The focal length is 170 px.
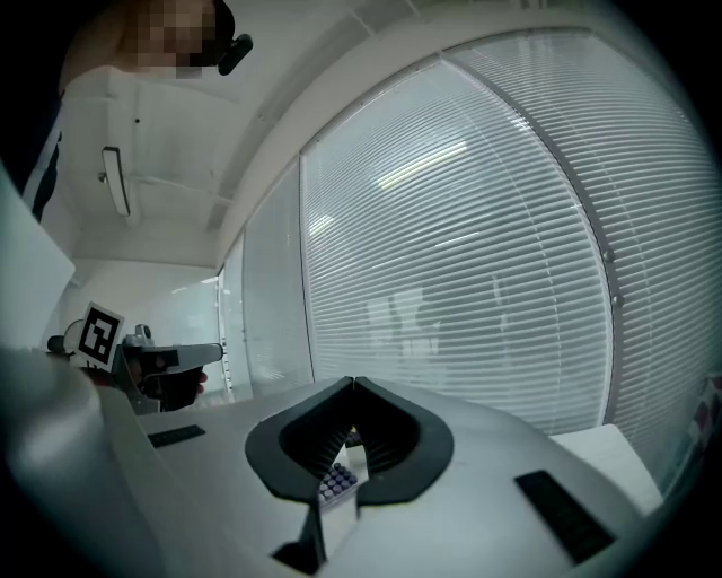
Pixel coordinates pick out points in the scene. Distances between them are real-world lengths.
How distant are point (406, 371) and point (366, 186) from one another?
2.216 feet

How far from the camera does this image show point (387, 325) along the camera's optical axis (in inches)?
20.79

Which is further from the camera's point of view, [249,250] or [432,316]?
[249,250]

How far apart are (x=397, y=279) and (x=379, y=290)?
0.073m

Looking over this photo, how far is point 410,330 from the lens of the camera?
48.2 cm

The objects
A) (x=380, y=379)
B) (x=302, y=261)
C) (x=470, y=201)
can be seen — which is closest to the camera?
(x=470, y=201)

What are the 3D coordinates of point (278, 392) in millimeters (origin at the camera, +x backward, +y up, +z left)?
(-936, -655, 536)

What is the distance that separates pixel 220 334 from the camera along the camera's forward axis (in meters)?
2.086

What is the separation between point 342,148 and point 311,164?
25.2 centimetres

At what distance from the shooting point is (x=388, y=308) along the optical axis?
0.530 metres

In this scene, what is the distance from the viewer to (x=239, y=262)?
60.15 inches

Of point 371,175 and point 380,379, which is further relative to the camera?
point 371,175

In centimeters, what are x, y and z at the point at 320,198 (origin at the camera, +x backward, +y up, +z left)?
(-77.2, 45.6, 20.1)

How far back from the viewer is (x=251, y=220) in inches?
56.19

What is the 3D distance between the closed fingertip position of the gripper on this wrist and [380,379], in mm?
488

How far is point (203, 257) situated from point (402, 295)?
3423mm

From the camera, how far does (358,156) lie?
64.1cm

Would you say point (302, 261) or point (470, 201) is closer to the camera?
point (470, 201)

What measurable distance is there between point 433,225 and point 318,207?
1.875ft

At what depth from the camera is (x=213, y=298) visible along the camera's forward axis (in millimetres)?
2286

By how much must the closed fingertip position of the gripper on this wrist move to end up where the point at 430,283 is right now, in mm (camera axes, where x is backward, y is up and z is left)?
(-350, 71, -199)

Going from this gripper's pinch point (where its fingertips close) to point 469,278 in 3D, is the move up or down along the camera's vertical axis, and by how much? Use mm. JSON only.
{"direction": "up", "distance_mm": 84}

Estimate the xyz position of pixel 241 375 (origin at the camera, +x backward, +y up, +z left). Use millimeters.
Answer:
(-1445, -881, 1237)

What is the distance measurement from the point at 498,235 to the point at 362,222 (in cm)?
44.0

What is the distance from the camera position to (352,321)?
0.613m

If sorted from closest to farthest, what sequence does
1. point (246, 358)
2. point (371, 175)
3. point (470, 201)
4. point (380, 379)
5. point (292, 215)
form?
point (470, 201) < point (380, 379) < point (371, 175) < point (292, 215) < point (246, 358)

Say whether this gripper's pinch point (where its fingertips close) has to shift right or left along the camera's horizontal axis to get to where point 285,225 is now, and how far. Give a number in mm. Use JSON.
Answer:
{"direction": "left", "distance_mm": 457}
